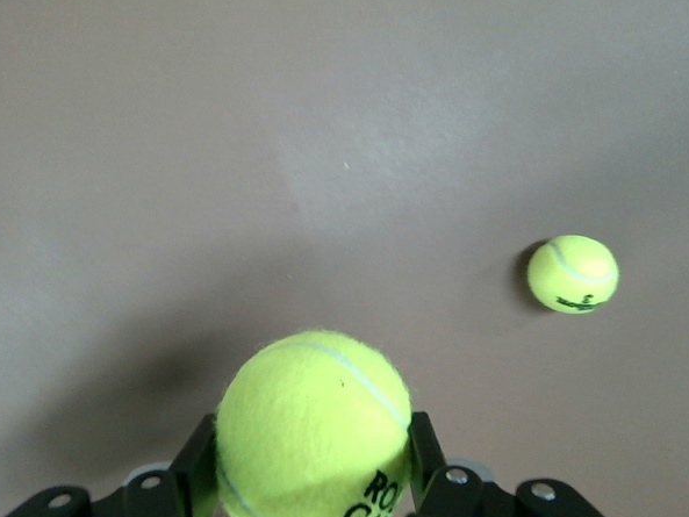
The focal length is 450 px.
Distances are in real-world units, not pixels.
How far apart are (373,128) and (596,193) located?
0.704ft

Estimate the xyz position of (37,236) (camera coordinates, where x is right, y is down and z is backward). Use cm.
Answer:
(-25.4, -1.8, -37.0)

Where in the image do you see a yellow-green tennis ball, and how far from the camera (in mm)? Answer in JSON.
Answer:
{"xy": [314, 440], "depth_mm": 118}

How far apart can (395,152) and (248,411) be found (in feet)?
1.003

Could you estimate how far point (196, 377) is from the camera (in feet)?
1.290

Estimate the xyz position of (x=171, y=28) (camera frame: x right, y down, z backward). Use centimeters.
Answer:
(-14.0, -18.6, -36.5)

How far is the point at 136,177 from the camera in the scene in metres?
0.373

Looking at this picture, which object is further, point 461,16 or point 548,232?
point 548,232

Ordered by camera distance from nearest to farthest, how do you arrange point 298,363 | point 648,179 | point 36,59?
1. point 298,363
2. point 36,59
3. point 648,179

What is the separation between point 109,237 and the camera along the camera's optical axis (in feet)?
1.233

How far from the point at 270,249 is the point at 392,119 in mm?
153

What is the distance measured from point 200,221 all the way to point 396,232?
0.555 feet

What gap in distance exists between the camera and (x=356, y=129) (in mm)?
386

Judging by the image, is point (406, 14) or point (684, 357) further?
point (684, 357)

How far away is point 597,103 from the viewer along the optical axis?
0.403 meters

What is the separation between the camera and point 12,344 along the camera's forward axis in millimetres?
376

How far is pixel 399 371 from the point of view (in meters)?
0.410

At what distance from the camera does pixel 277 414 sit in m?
0.122
